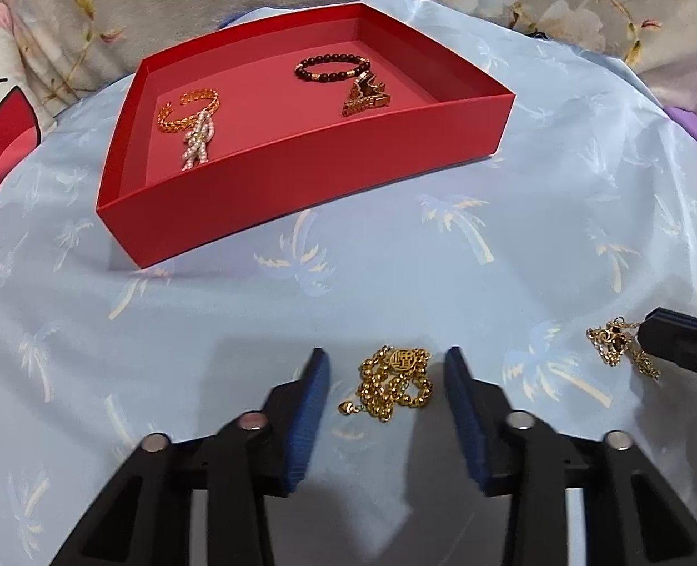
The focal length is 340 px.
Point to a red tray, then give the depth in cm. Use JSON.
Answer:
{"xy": [295, 167], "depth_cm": 15.8}

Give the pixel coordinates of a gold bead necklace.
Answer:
[396,384]

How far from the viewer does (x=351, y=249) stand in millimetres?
167

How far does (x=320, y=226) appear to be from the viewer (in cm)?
17.7

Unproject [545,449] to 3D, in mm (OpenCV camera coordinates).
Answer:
(43, 38, 61)

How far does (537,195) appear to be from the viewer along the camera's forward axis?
7.39 inches

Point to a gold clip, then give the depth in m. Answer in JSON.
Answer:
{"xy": [365, 97], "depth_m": 0.231}

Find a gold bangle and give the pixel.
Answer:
[188, 108]

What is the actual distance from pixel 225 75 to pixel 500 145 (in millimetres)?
271

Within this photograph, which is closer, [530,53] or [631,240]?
[631,240]

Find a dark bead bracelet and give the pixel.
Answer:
[332,66]

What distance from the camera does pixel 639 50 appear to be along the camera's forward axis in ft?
0.957

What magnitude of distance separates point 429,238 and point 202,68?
0.300 metres

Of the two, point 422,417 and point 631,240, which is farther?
point 631,240

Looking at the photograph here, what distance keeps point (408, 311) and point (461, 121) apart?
0.379ft

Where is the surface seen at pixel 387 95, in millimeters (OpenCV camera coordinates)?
(27, -144, 234)

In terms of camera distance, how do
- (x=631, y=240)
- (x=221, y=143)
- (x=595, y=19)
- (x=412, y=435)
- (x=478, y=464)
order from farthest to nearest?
(x=595, y=19) > (x=221, y=143) > (x=631, y=240) > (x=412, y=435) > (x=478, y=464)

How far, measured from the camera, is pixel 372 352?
0.134 metres

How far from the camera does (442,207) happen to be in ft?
0.600

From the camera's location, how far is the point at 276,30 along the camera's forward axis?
0.279m

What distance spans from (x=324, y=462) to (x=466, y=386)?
57 millimetres

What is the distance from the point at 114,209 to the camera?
0.430 feet
